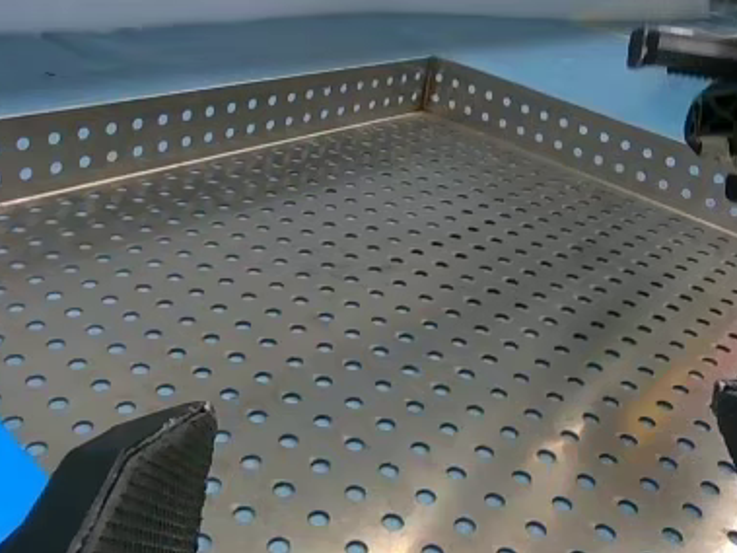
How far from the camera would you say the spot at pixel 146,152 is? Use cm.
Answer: It's 40.6 centimetres away.
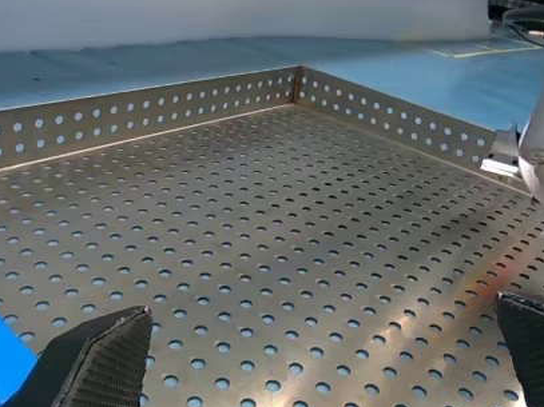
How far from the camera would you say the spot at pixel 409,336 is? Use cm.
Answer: It's 25.0 centimetres away.
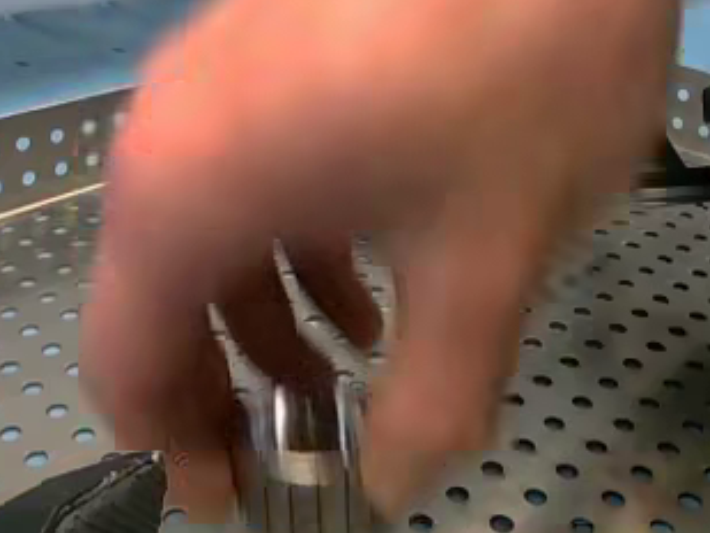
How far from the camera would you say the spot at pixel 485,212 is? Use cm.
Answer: It's 13.4 centimetres away.
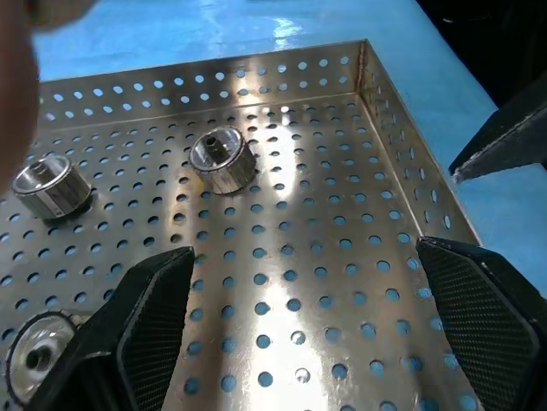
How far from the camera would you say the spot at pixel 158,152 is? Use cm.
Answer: It's 23.5 centimetres away.
